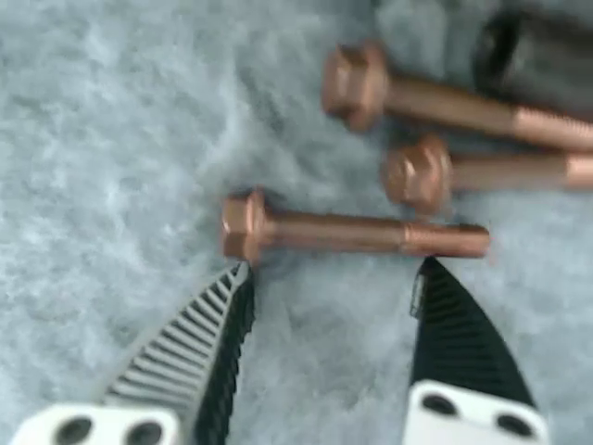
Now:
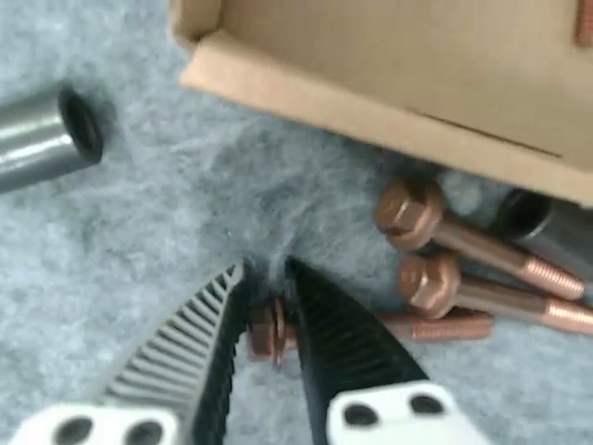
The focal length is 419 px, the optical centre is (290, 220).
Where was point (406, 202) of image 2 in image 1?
moved
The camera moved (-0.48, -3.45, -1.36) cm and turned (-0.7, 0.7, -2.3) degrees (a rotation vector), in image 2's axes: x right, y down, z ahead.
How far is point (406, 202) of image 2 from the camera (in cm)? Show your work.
In image 1: it moved, so can't triangulate
Depth by eye ~ 10.1 cm
